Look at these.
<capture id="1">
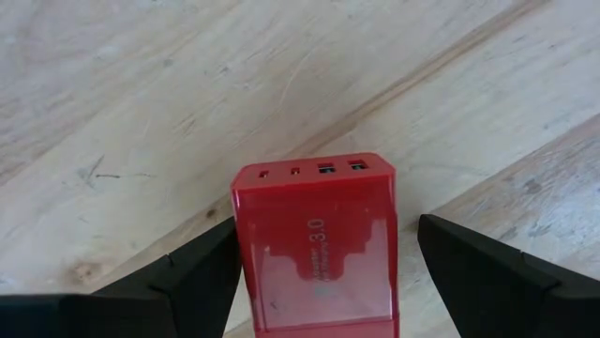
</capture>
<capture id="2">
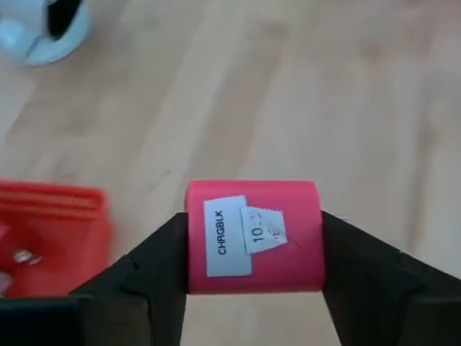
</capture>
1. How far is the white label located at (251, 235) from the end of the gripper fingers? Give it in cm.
1.8
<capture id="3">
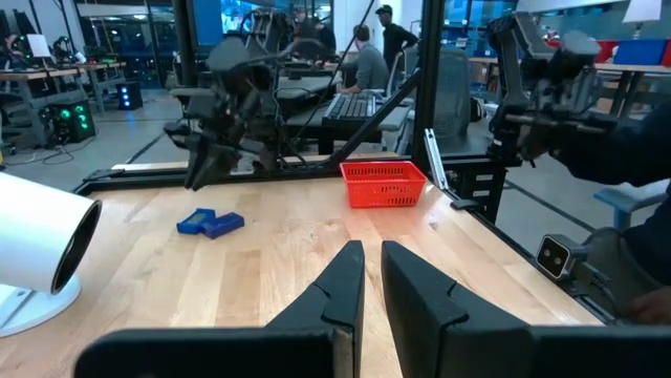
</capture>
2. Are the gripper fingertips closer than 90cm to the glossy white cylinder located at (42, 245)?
Yes.
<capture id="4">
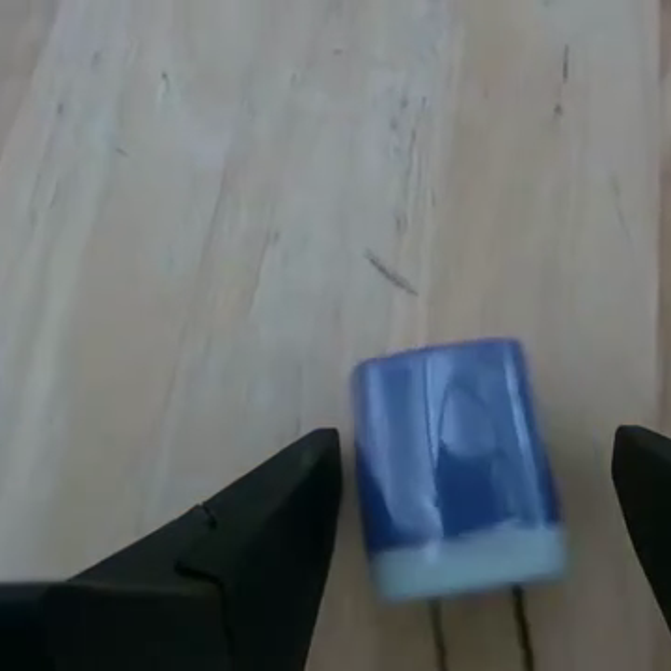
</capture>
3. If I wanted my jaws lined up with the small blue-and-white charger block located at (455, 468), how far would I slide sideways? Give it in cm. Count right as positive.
-0.5
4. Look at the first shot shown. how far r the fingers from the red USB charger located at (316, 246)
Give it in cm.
2.3
